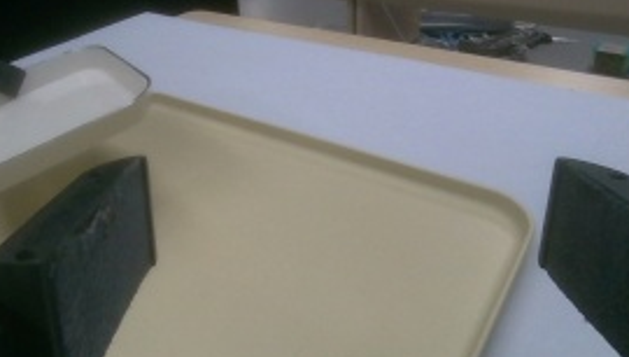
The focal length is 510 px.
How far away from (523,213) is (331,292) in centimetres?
12.9

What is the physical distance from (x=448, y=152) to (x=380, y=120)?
2.87 inches

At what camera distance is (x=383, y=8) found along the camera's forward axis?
1194mm

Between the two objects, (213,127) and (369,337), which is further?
(213,127)

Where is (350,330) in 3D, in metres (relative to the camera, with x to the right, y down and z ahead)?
(0.018, 0.077, 0.262)

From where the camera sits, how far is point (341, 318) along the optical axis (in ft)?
0.881

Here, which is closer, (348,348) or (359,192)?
(348,348)

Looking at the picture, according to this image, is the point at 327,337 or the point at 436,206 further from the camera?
the point at 436,206

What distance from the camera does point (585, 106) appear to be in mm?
452

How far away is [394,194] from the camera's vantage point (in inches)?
13.79

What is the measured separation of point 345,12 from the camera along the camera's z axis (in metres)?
1.239

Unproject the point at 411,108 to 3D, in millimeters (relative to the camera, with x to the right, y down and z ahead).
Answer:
(87, -63, 457)

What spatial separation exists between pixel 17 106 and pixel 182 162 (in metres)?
0.130

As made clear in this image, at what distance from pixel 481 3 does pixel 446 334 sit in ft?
3.293

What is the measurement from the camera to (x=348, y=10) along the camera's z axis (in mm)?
1230

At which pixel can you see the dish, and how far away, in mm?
[19, 127], 349 mm

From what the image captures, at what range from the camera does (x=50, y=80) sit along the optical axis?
385 mm

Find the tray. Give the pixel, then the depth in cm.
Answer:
(297, 253), 30.9 cm

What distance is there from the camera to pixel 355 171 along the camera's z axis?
1.228 ft
